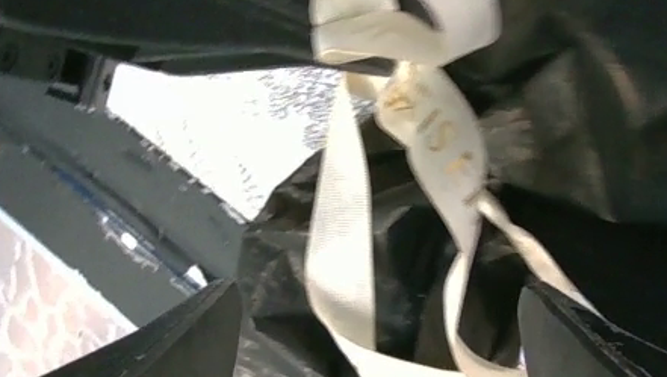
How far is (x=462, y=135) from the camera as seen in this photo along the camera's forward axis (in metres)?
0.186

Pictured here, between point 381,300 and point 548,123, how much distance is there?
0.088 m

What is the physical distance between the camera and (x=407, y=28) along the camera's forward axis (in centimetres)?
15.8

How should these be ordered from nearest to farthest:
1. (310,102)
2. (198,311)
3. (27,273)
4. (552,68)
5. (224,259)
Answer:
(198,311), (552,68), (310,102), (224,259), (27,273)

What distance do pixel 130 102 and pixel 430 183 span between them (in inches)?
8.96

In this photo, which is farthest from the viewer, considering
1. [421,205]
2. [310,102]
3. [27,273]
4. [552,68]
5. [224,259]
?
[27,273]

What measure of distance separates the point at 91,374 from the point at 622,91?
0.121 m

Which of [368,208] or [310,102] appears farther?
[310,102]

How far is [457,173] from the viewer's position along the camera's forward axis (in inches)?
7.33

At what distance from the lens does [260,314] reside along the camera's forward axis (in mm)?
265

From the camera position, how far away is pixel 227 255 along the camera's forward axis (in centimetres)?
36.4

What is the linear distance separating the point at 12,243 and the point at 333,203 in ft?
1.022

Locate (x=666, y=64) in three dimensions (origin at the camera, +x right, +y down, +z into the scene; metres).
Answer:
(0.069, -0.026, 0.131)

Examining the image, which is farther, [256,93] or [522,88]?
[256,93]

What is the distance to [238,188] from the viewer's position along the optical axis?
34.5cm

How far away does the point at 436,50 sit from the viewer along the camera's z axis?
0.491 ft

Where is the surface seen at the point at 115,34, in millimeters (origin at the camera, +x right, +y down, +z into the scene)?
(-49, -35, 154)

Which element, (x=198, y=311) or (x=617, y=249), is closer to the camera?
(x=198, y=311)

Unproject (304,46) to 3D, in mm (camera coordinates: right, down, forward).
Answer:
(-8, -39, 184)

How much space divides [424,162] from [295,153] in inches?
5.60

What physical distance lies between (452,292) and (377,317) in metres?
0.038

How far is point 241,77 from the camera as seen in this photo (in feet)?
1.058

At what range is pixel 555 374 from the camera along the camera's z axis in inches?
4.44
